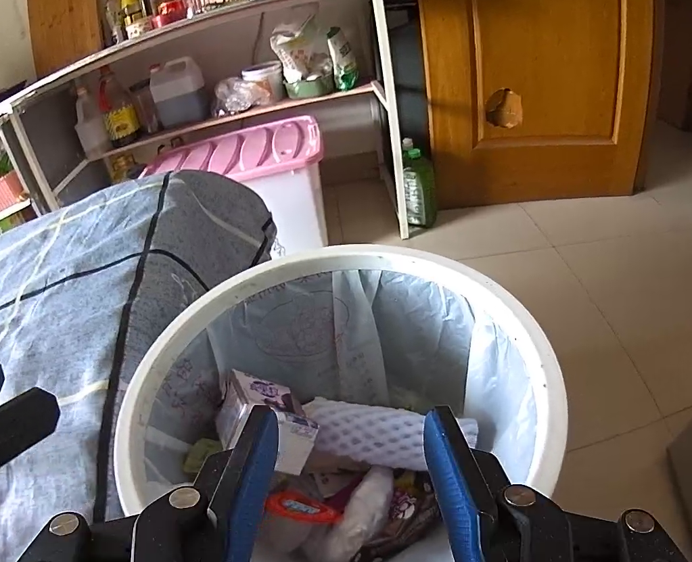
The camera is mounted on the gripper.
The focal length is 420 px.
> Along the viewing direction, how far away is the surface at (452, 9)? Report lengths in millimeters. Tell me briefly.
Seen from the camera, the surface at (452, 9) lies at a depth of 910 millimeters.
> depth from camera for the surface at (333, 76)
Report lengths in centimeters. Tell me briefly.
From the lens, the surface at (333, 76) is about 115.9 centimeters away.
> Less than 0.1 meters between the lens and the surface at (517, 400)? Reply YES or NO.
NO
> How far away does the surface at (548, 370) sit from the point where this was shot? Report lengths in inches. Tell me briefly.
In this image, the depth of the surface at (548, 370) is roughly 7.4 inches.
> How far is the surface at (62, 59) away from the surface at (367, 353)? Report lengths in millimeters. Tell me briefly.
The estimated distance from the surface at (367, 353) to the surface at (62, 59) is 1489 millimeters.
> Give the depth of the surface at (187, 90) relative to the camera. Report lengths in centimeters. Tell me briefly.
The z-distance from the camera to the surface at (187, 90) is 112.8 centimeters.
